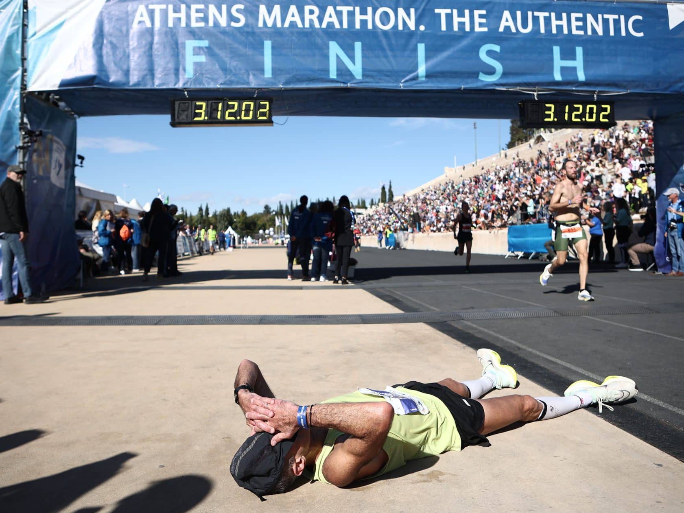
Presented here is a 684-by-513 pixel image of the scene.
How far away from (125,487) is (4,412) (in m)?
1.45

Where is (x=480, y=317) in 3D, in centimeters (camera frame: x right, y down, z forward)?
(168, 74, 648)

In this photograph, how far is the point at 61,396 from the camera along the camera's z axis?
3.44 m

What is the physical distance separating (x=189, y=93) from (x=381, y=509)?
9.29m

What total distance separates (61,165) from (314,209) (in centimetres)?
522

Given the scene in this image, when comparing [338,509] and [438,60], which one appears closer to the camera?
[338,509]

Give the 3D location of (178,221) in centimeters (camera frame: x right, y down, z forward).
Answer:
(-447, -95, 1426)

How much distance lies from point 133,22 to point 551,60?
7846 mm

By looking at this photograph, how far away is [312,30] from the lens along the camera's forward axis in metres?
9.68

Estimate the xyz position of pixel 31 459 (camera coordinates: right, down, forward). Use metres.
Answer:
(-1.49, 0.97, 2.50)

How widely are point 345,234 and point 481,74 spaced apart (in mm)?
4033

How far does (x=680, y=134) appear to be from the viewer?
12.1 m

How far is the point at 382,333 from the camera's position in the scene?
18.3 ft

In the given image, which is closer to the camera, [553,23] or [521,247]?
[553,23]

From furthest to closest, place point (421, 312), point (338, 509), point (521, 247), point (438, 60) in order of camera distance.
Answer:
point (521, 247) > point (438, 60) > point (421, 312) > point (338, 509)

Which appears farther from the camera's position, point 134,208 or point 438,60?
point 134,208

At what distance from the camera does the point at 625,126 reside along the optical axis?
25325mm

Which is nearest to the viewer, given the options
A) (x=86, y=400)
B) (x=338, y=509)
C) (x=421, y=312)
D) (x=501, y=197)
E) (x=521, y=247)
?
(x=338, y=509)

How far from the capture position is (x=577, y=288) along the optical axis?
374 inches

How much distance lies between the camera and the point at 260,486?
7.08 ft

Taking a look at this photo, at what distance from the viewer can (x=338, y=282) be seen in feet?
38.4

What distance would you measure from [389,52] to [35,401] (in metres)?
8.52

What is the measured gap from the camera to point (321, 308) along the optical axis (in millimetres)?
7537
